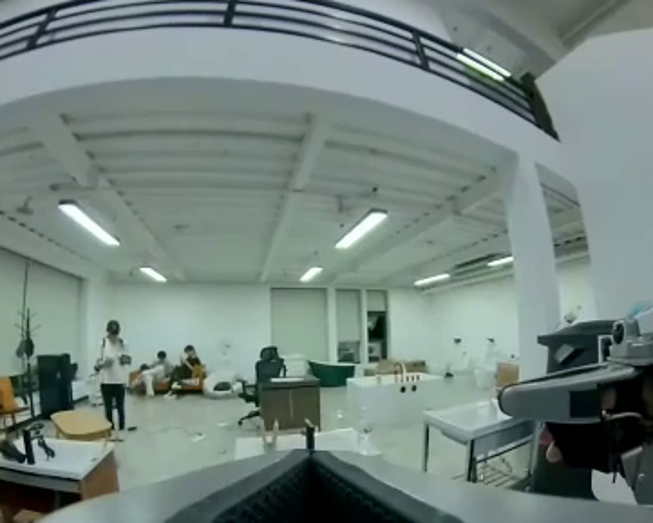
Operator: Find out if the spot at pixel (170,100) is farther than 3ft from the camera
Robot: Yes.
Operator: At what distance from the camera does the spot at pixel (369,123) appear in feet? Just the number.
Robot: 5.6
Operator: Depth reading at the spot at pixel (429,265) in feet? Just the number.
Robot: 17.2
